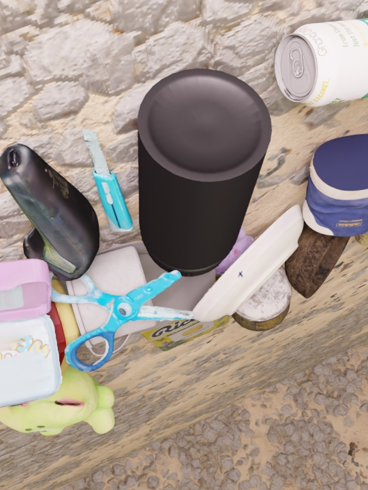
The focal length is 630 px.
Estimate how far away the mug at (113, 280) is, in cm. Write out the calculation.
Edge pixels: (100, 251), (127, 335)
True size parallel to the image plane ≈ 8.4 cm
Size in the image = sqrt((127 - 100)^2 + (335 - 251)^2) = 88 px
Depth = focal length * true size / size in the image = 630 * 8.4 / 88 = 60.1 cm
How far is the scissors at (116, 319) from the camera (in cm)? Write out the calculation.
Edge pixels: (80, 370), (191, 311)
True size parallel to the image plane ≈ 10.8 cm
Size in the image = sqrt((191 - 80)^2 + (370 - 311)^2) = 126 px
Depth = focal length * true size / size in the image = 630 * 10.8 / 126 = 54.0 cm
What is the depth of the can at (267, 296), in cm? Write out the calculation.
Edge pixels: (238, 324), (287, 276)
True size parallel to the image plane ≈ 9.4 cm
Size in the image = sqrt((287 - 238)^2 + (324 - 276)^2) = 69 px
Depth = focal length * true size / size in the image = 630 * 9.4 / 69 = 85.8 cm
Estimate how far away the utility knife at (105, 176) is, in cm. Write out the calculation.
Edge pixels: (88, 129), (123, 231)
True size parallel to the image plane ≈ 8.4 cm
Size in the image = sqrt((123 - 88)^2 + (231 - 129)^2) = 108 px
Depth = focal length * true size / size in the image = 630 * 8.4 / 108 = 49.0 cm
